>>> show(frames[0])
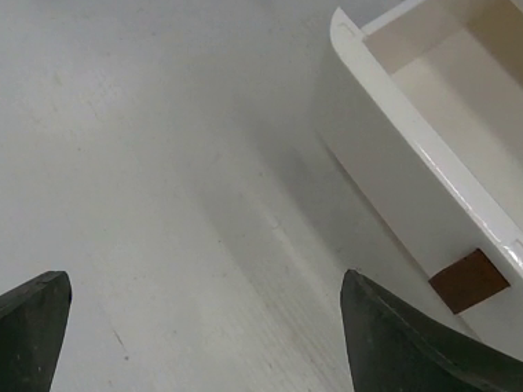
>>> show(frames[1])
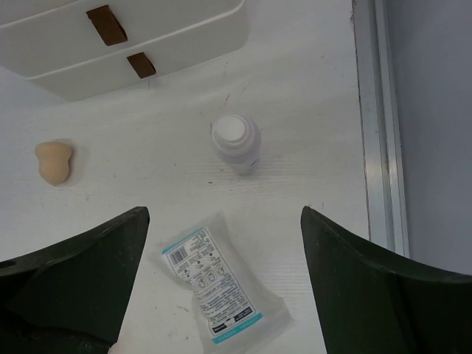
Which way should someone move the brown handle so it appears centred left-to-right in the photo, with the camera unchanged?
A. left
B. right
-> B
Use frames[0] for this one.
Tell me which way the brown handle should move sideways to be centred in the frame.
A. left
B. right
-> A
